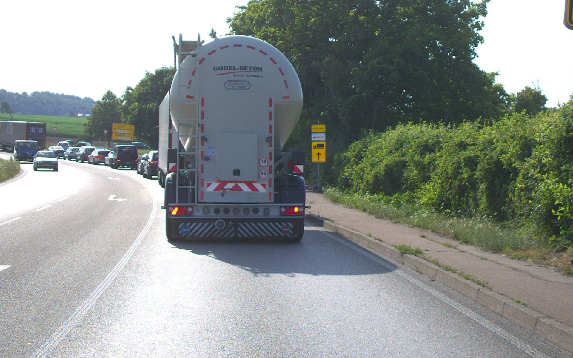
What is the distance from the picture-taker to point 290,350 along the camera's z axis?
824 centimetres

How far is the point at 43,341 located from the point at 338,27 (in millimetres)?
42275

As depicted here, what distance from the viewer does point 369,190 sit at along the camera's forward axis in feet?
113

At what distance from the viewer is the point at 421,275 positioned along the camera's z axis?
13664mm

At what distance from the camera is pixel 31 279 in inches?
495

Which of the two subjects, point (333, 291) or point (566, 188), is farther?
point (566, 188)

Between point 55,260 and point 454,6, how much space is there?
1359 inches

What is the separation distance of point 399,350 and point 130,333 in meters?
2.32

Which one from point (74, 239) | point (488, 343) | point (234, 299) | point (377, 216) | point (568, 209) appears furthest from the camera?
point (377, 216)

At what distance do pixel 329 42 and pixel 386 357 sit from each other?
40835mm

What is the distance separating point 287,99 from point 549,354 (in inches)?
424

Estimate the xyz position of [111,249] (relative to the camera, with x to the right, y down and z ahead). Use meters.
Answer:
(-2.82, 1.21, 16.67)

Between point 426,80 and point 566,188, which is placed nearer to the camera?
point 566,188

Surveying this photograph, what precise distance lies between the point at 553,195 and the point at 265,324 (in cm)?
815

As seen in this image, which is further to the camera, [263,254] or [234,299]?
[263,254]

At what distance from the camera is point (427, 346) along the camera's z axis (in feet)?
27.7

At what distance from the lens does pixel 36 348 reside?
8.06m

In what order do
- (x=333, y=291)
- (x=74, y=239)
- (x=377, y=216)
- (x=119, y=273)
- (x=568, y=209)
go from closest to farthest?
(x=333, y=291) → (x=119, y=273) → (x=568, y=209) → (x=74, y=239) → (x=377, y=216)

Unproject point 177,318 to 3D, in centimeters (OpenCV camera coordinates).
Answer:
(-102, 136, 979)

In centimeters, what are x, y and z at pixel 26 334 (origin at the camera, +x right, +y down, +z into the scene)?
(-220, 135, 873)

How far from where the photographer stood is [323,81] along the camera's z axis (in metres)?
48.8

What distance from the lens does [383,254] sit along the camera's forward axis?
16843 millimetres

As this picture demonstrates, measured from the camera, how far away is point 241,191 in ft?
58.9
